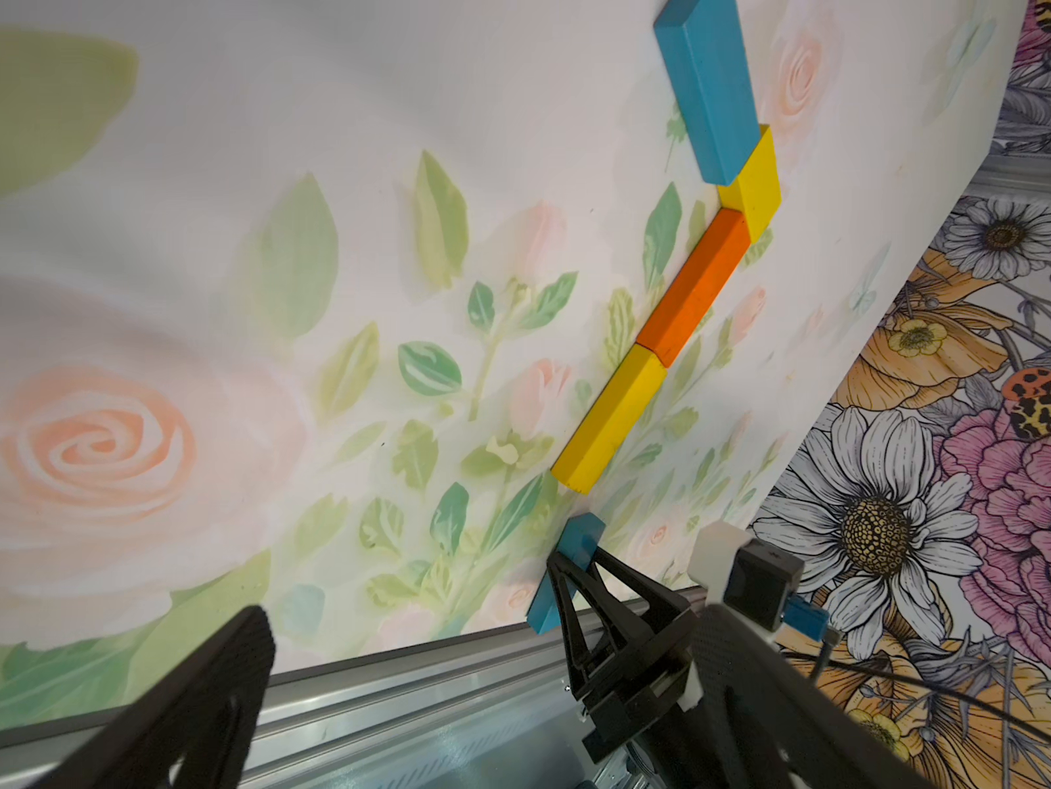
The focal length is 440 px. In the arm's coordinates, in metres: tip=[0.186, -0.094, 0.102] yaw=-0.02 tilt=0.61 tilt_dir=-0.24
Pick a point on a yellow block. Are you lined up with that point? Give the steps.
Yellow block: at (636, 382)
Where the gripper would land, going straight down: (343, 402)
Offset right in the picture ≈ 0.157 m
Offset up in the picture ≈ -0.045 m (measured parallel to the ground, though from here the point appears above the landing spot)
Picture right, in the arm's axes = (cos(yaw), sin(yaw)) = (cos(-0.02), sin(-0.02)) = (1.000, -0.020)
Picture up, in the arm's axes = (-sin(yaw), cos(yaw)) = (0.020, 1.000)
Move = offset right × picture right + offset up × picture up = 0.157 × (1.000, -0.020) + (-0.045) × (0.020, 1.000) = (0.156, -0.048) m
Goal = tip + move = (0.186, -0.094) + (0.156, -0.048) = (0.342, -0.142) m
Distance to move = √(0.156² + (-0.048)²) = 0.163 m
Lined up (within 0.02 m)? 0.163 ≥ 0.02, so no
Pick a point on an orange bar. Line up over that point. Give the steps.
Orange bar: at (723, 244)
Where the gripper would land, going straight down: (343, 402)
Offset right in the picture ≈ 0.219 m
Offset up in the picture ≈ 0.016 m
Picture right, in the arm's axes = (cos(yaw), sin(yaw)) = (cos(-0.02), sin(-0.02)) = (1.000, -0.020)
Picture up, in the arm's axes = (-sin(yaw), cos(yaw)) = (0.020, 1.000)
Move = offset right × picture right + offset up × picture up = 0.219 × (1.000, -0.020) + 0.016 × (0.020, 1.000) = (0.219, 0.012) m
Goal = tip + move = (0.186, -0.094) + (0.219, 0.012) = (0.405, -0.082) m
Distance to move = √(0.219² + 0.012²) = 0.219 m
Lined up before moving (within 0.02 m)? 0.219 ≥ 0.02, so no
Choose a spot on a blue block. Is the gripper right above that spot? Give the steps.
Blue block: at (732, 135)
Where the gripper would land, going straight down: (343, 402)
Offset right in the picture ≈ 0.202 m
Offset up in the picture ≈ 0.069 m
Picture right, in the arm's axes = (cos(yaw), sin(yaw)) = (cos(-0.02), sin(-0.02)) = (1.000, -0.020)
Picture up, in the arm's axes = (-sin(yaw), cos(yaw)) = (0.020, 1.000)
Move = offset right × picture right + offset up × picture up = 0.202 × (1.000, -0.020) + 0.069 × (0.020, 1.000) = (0.203, 0.065) m
Goal = tip + move = (0.186, -0.094) + (0.203, 0.065) = (0.389, -0.029) m
Distance to move = √(0.203² + 0.065²) = 0.213 m
Lined up (within 0.02 m)? 0.213 ≥ 0.02, so no
